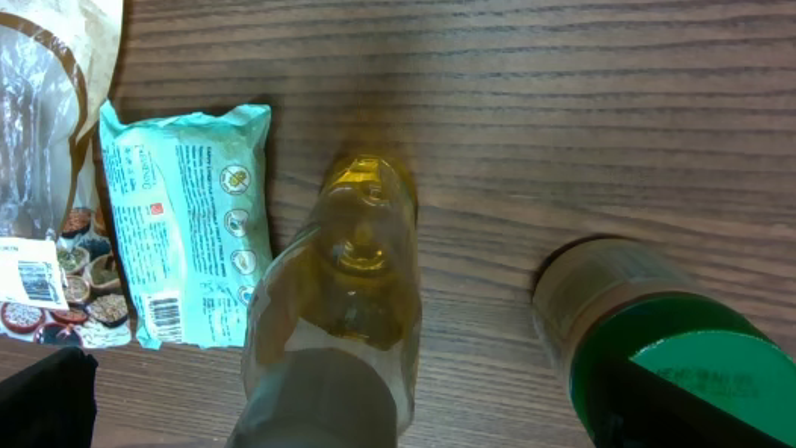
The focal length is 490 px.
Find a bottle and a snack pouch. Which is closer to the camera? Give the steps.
Bottle: at (335, 304), depth ~ 10.5 cm
Snack pouch: at (183, 161), depth ~ 20.7 cm
Depths: 10.5 < 20.7
Closer: bottle
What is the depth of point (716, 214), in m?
0.219
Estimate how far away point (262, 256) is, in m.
0.224
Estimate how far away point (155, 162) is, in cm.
21.3
